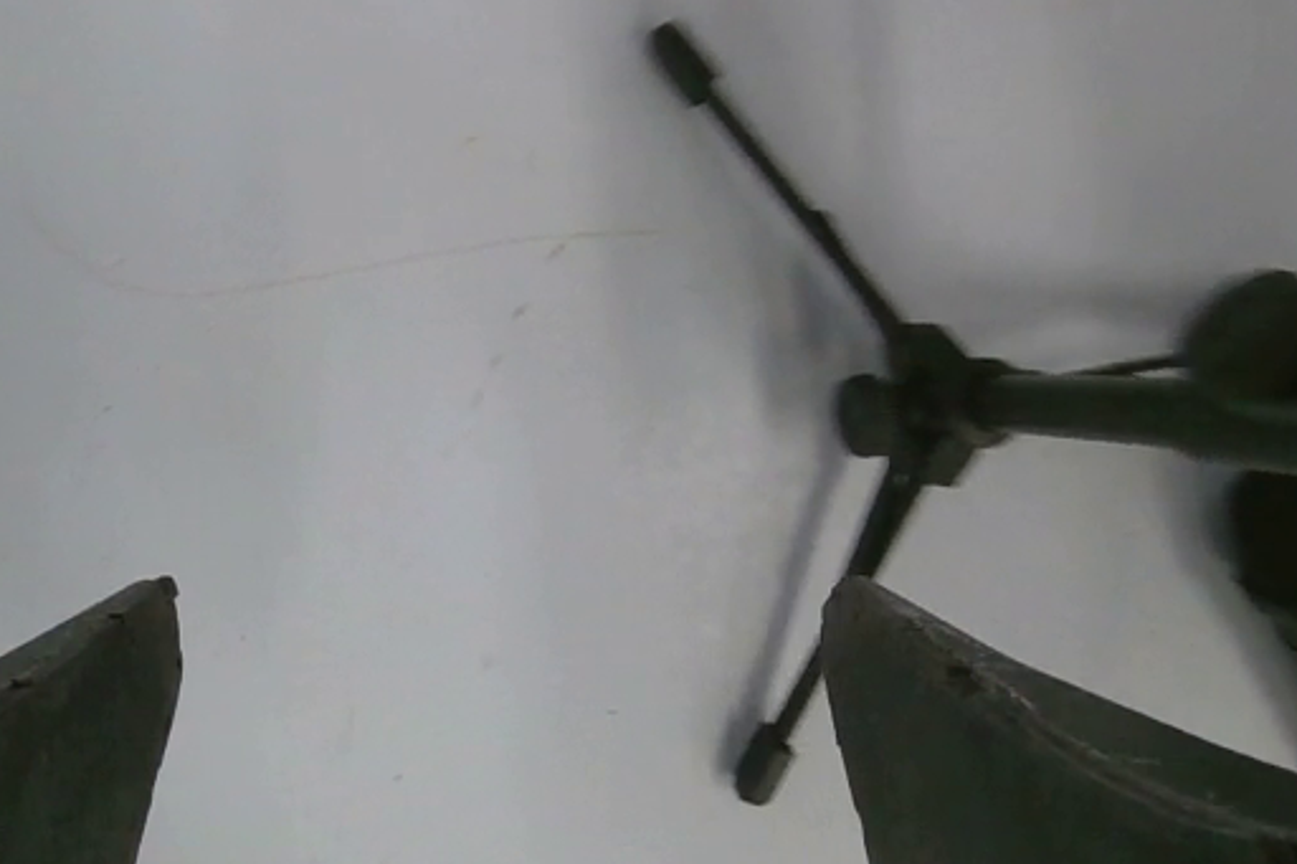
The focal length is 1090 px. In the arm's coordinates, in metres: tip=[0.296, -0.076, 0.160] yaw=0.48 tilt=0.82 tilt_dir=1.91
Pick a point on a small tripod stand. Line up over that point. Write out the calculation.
Small tripod stand: pixel (1290, 404)
Where the gripper would land: (423, 501)
Error right in the picture ≈ 0.126 m
Error up in the picture ≈ 0.027 m
Picture right, in the arm's axes = (cos(yaw), sin(yaw)) = (cos(0.48), sin(0.48)) = (0.887, 0.462)
Picture up, in the arm's axes = (-sin(yaw), cos(yaw)) = (-0.462, 0.887)
Move = error right · picture right + error up · picture up = 0.126 · (0.887, 0.462) + 0.027 · (-0.462, 0.887) = (0.099, 0.082) m
Target = tip + move = (0.296, -0.076) + (0.099, 0.082) = (0.395, 0.006) m
Length of the move = √(0.099² + 0.082²) = 0.129 m
Lined up already (within 0.02 m)? 0.129 ≥ 0.02, so no
